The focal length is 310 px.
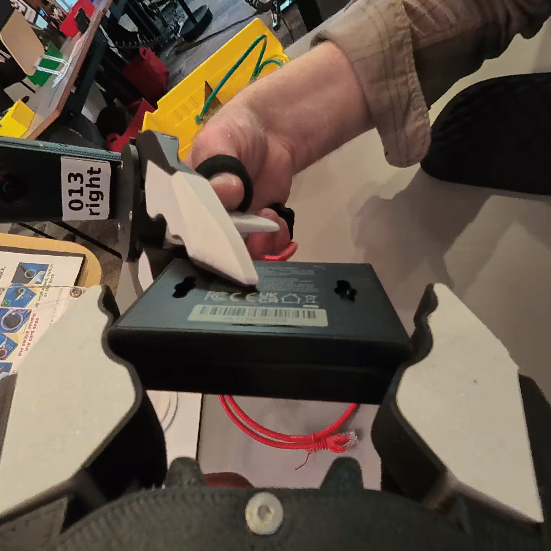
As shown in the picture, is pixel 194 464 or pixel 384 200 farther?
pixel 384 200

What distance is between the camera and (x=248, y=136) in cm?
19.4

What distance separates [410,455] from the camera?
6.2 cm

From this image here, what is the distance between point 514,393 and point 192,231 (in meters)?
0.108

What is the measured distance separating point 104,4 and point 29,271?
3131 millimetres

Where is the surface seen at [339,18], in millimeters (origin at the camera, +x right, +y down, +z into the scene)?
(44, -179, 235)

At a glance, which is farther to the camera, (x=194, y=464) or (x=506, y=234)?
(x=506, y=234)

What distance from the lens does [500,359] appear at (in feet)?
0.271

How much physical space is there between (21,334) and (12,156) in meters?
0.224

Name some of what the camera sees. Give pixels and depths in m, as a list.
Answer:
- bench [495,290]: 0.286 m
- black ethernet switch [257,334]: 0.081 m

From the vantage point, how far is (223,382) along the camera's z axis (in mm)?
87

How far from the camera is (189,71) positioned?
9.901 feet

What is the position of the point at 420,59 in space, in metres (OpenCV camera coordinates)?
(0.107, -0.157, 0.246)

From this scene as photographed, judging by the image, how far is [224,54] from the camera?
1.927ft

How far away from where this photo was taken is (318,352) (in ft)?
0.271

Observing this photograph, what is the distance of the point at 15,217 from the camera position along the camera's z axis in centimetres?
17.4

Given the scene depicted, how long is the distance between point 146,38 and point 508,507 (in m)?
4.683

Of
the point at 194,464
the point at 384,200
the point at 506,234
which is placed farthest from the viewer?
the point at 384,200
